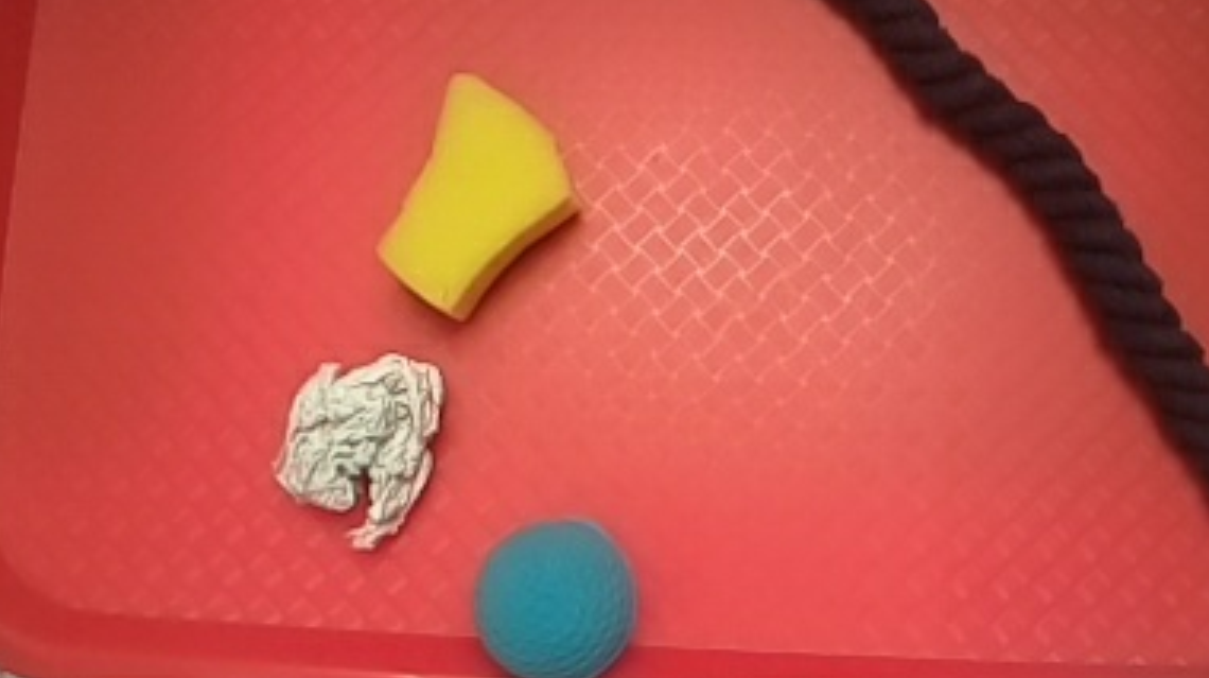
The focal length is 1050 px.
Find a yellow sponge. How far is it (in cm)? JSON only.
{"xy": [475, 198], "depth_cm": 27.3}
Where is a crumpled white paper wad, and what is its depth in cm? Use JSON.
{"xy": [361, 444], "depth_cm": 28.3}
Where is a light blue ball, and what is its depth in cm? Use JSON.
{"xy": [555, 600], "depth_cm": 26.8}
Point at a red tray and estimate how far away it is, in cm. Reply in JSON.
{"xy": [170, 14], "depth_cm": 31.4}
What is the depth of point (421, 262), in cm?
27.5
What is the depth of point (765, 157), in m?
0.300
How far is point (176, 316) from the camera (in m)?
0.304
